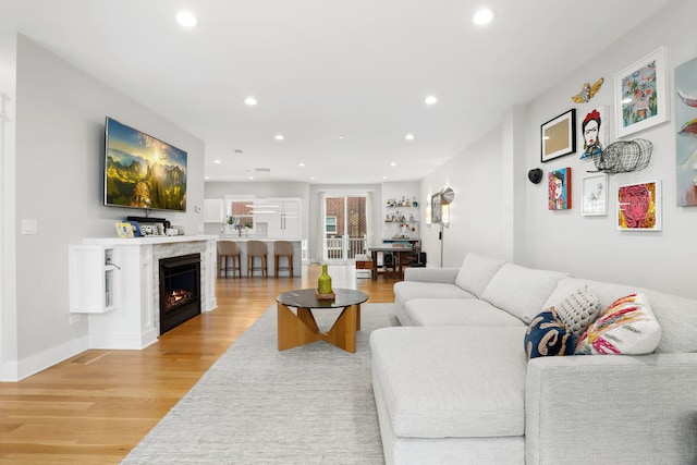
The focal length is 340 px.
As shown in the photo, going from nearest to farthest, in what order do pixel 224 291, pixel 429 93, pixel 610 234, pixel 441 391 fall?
pixel 441 391, pixel 610 234, pixel 429 93, pixel 224 291

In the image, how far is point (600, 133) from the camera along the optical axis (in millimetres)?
2764

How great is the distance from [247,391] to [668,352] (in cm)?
232

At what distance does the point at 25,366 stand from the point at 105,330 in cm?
67

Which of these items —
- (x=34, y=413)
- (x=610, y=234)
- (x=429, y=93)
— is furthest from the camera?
(x=429, y=93)

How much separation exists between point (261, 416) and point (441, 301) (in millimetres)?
1833

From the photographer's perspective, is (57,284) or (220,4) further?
(57,284)

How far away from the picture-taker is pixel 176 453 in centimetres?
170

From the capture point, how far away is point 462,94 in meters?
3.65

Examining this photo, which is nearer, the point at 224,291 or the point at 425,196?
the point at 224,291

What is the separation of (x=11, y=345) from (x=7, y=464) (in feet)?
4.17

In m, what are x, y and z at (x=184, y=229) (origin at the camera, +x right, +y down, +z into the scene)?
(-2.31, -0.05, 4.84)

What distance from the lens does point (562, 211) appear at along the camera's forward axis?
3.34 meters

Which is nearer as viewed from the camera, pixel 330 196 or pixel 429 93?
pixel 429 93

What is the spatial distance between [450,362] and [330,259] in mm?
9513

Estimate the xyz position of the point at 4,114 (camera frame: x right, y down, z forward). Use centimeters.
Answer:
(-250, -86, 250)

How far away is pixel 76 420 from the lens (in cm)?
202

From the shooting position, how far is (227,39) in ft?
8.47

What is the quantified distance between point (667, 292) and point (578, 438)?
1.51 metres

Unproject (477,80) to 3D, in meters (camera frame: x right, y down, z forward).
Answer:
(1.24, -1.47, 3.30)

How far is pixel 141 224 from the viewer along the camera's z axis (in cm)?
379

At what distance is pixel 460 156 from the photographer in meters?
6.54

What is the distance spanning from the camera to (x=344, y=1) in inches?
84.6
